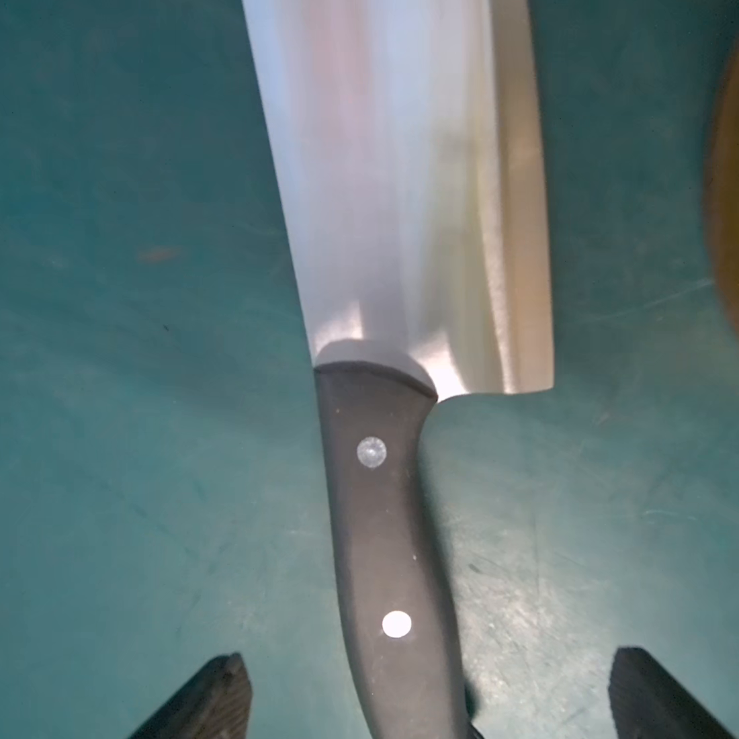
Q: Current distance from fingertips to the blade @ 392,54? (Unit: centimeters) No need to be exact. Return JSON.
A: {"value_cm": 13}
